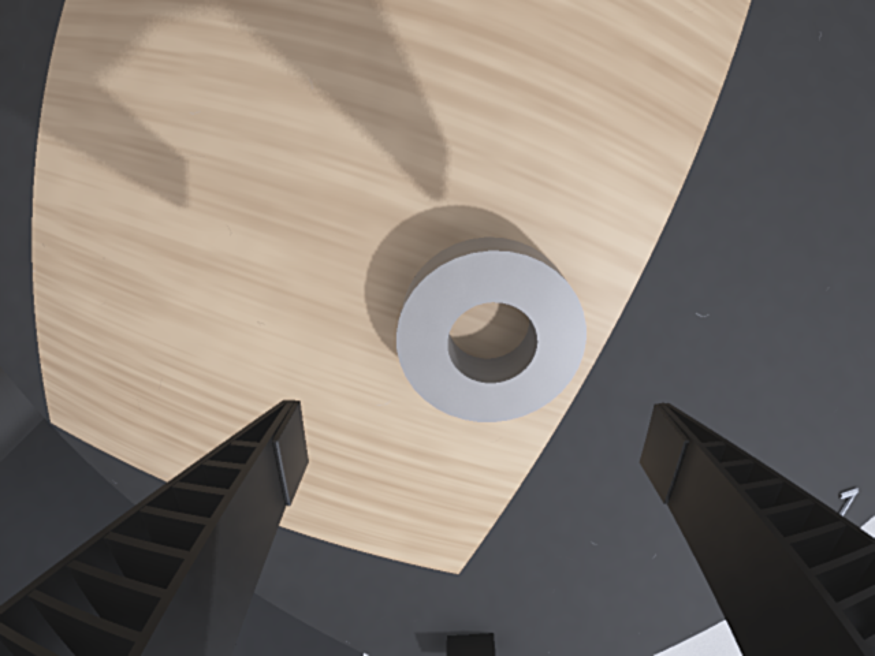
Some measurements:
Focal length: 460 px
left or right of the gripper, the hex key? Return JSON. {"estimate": "right"}
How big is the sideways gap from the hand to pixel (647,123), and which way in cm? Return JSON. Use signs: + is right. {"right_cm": 6.5}
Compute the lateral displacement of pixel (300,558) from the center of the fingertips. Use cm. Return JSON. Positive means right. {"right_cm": -9.6}
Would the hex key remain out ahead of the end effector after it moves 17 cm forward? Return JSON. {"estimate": false}
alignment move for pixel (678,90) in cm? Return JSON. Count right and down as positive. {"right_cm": 7.8, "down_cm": -9.4}
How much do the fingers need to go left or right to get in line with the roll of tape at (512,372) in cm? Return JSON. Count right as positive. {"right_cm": 1.7}
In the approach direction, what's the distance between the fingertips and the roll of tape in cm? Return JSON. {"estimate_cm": 6.6}
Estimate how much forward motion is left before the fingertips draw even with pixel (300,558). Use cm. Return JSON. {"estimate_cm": 9.8}
